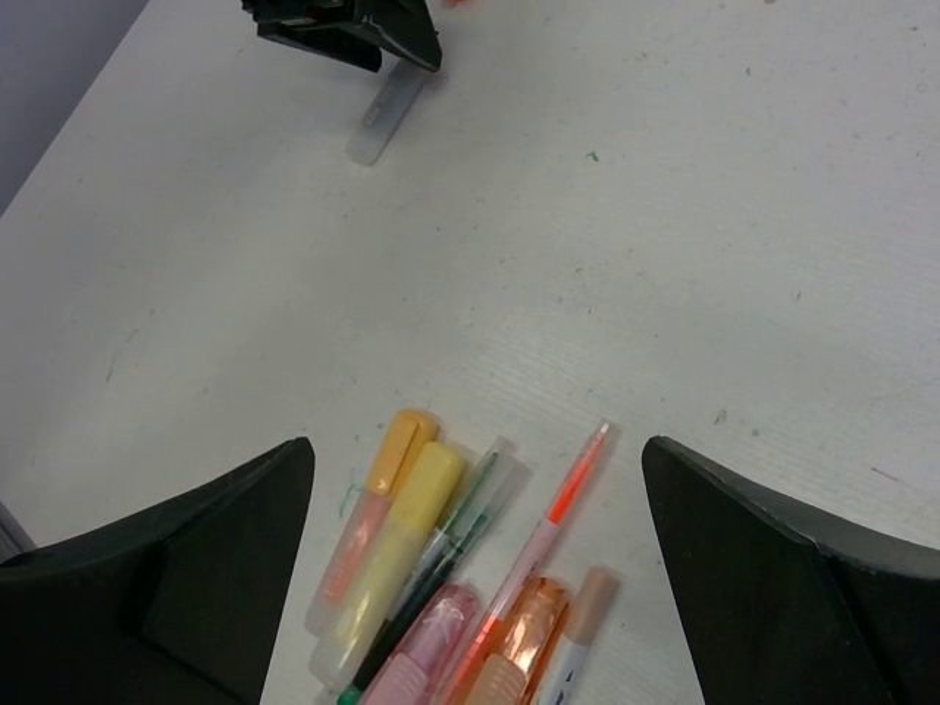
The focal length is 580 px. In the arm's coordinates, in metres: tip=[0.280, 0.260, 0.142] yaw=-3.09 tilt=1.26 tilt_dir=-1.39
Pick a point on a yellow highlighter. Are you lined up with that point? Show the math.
Yellow highlighter: pixel (392, 554)
Going straight down, the gripper lands at: (584, 495)
Error right in the image ~ -0.086 m
Error up in the image ~ -0.026 m
Image right, in the arm's axes = (cos(yaw), sin(yaw)) = (cos(-3.09), sin(-3.09)) = (-0.999, -0.052)
Image up, in the arm's axes = (-sin(yaw), cos(yaw)) = (0.052, -0.999)
Move = error right * image right + error up * image up = -0.086 * (-0.999, -0.052) + (-0.026) * (0.052, -0.999) = (0.085, 0.030) m
New position = tip + move = (0.280, 0.260) + (0.085, 0.030) = (0.365, 0.290) m
Length of the move = sqrt(0.085**2 + 0.030**2) = 0.090 m
Lined up (within 0.02 m)? 0.090 >= 0.02, so no
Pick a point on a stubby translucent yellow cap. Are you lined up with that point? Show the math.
Stubby translucent yellow cap: pixel (413, 426)
Going straight down, the gripper lands at: (584, 495)
Error right in the image ~ -0.079 m
Error up in the image ~ 0.035 m
Image right, in the arm's axes = (cos(yaw), sin(yaw)) = (cos(-3.09), sin(-3.09)) = (-0.999, -0.052)
Image up, in the arm's axes = (-sin(yaw), cos(yaw)) = (0.052, -0.999)
Move = error right * image right + error up * image up = -0.079 * (-0.999, -0.052) + 0.035 * (0.052, -0.999) = (0.081, -0.031) m
New position = tip + move = (0.280, 0.260) + (0.081, -0.031) = (0.361, 0.229) m
Length of the move = sqrt(0.081**2 + (-0.031)**2) = 0.087 m
Lined up (within 0.02 m)? 0.087 >= 0.02, so no
